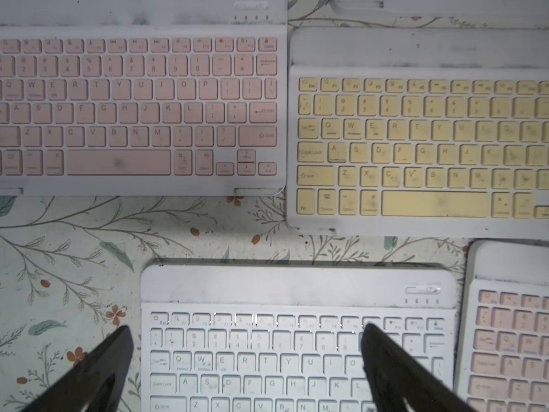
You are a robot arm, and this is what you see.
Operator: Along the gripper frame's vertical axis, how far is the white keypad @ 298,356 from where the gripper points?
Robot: down 98 mm
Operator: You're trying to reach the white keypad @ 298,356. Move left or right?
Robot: right
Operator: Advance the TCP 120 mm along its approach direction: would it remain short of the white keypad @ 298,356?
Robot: no
